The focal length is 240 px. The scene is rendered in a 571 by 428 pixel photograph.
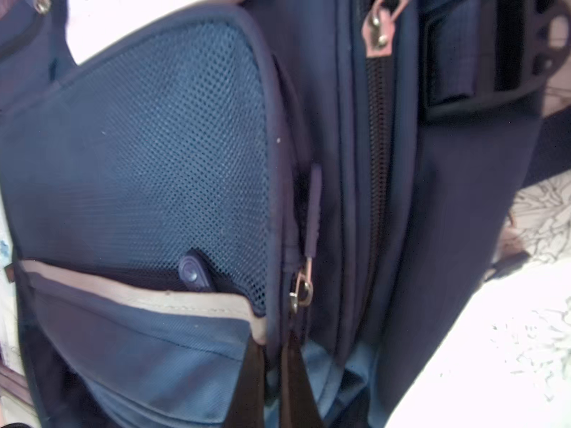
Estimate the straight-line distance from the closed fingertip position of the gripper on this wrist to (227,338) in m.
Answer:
0.016

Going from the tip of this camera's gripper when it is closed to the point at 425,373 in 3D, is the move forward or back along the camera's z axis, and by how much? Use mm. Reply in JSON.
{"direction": "forward", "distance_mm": 54}

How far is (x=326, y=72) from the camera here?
7.8 centimetres

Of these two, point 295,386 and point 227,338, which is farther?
point 227,338

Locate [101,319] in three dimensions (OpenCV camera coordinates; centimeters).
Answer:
(-10.2, 5.5, 12.8)

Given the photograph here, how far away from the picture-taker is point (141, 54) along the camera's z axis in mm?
83

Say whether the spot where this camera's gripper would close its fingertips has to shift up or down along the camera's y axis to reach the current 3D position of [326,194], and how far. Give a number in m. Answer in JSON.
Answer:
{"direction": "up", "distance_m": 0.055}

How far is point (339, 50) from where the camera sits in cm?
7.5

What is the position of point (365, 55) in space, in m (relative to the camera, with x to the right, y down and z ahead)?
(0.025, -0.046, 0.076)

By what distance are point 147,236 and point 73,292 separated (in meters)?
0.082

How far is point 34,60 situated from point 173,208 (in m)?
0.141

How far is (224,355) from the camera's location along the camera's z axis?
10.2cm

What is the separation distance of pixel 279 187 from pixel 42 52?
0.171 m

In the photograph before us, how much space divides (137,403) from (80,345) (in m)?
0.051

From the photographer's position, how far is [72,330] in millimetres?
141

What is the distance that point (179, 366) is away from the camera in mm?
111

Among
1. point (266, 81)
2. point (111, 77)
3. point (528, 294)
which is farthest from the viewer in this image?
point (528, 294)

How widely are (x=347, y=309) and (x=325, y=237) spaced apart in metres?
0.031

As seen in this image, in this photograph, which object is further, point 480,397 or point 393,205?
point 480,397

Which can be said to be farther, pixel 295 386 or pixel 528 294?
pixel 528 294

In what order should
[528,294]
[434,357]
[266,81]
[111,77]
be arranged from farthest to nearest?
1. [434,357]
2. [528,294]
3. [111,77]
4. [266,81]

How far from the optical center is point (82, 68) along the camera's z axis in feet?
0.330

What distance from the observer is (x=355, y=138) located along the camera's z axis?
8.5 centimetres

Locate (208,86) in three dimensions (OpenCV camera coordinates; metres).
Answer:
(-0.025, -0.038, 0.075)

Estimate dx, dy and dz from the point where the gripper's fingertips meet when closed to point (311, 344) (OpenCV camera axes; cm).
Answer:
(1.8, 0.4, 1.0)

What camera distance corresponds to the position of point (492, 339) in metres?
0.134

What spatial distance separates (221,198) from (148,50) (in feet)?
0.182
